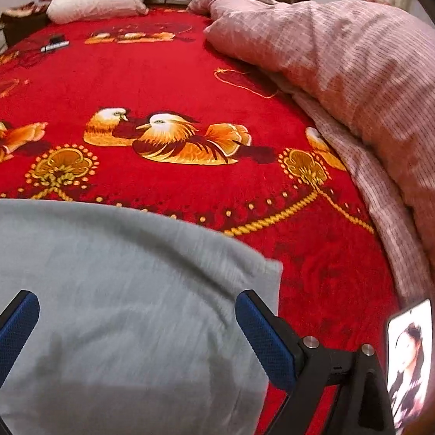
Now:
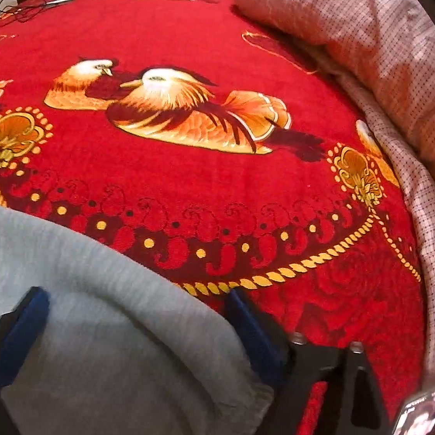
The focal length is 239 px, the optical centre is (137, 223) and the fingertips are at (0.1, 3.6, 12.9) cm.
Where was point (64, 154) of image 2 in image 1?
[112, 174]
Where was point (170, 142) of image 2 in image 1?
[176, 163]
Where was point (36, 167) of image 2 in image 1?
[95, 183]
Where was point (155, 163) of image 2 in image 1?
[170, 175]
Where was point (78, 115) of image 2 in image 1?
[113, 149]
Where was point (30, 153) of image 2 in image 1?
[87, 174]
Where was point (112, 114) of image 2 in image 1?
[136, 148]
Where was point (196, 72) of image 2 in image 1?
[184, 113]
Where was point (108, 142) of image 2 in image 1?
[139, 165]
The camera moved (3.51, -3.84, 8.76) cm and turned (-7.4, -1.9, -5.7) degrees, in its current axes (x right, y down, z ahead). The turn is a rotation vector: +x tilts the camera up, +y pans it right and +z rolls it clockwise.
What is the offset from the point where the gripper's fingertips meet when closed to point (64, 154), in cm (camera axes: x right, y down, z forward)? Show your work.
Match in image 1: (112, 174)
Lens distortion: small
With the camera's turn undone = (112, 174) rotated by (7.4, 1.9, 5.7) degrees = (126, 139)
Shift in x = 126 - 64 = 62 px
Pixels from centre = 126 - 137 = -11 px
Depth = (focal length · move right - pixels from centre · move ahead) / shift = (239 · 3.51 - (-11) · 8.76) / 62 = (838.89 - (-96.36)) / 62 = 935.25 / 62 = 15.1 cm
Right of the camera ≈ -5.0 cm
Down from the camera ≈ -4.6 cm
From the fingertips = (right, down, depth) - fingertips = (-5.0, -4.6, 15.1) - (0.1, 3.6, 12.9) = (-5.1, -8.2, 2.2) cm
Between the fingers? no
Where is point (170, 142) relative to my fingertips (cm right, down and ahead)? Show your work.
Match in image 1: (176, 163)
Lens distortion: small
With the camera's turn undone = (176, 163) rotated by (7.4, 1.9, 5.7) degrees = (194, 133)
Shift in x = 194 - 170 = 24 px
Pixels from centre = 194 - 137 = 57 px
Depth = (focal length · move right - pixels from centre · move ahead) / shift = (239 · 3.51 - 57 · 8.76) / 24 = (838.89 - 499.32) / 24 = 339.57 / 24 = 14.1 cm
Right of the camera ≈ 2.0 cm
Down from the camera ≈ -5.0 cm
From the fingertips = (right, down, depth) - fingertips = (2.0, -5.0, 14.1) - (0.1, 3.6, 12.9) = (1.9, -8.6, 1.2) cm
Between the fingers? no
